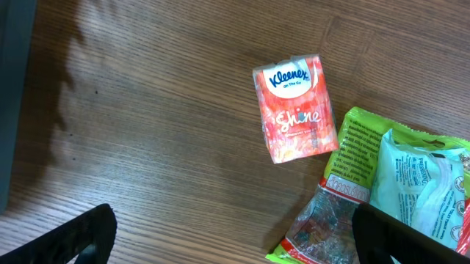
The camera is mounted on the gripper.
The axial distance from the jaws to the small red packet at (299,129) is 9.2 centimeters.
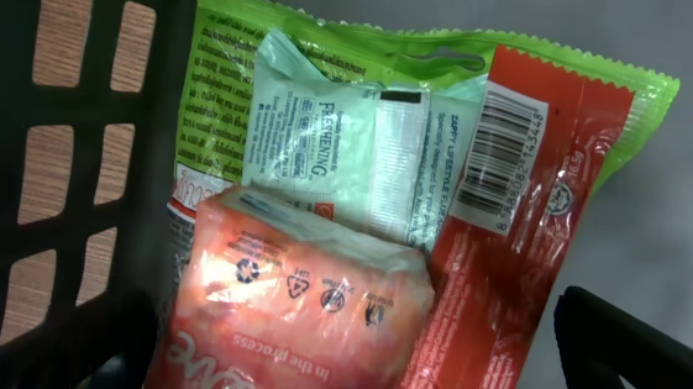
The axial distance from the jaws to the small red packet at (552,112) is 2.7 centimeters.
